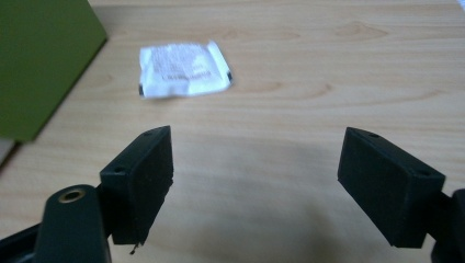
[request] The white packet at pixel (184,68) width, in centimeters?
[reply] 6.1 centimeters
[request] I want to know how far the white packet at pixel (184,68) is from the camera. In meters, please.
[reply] 0.176 meters
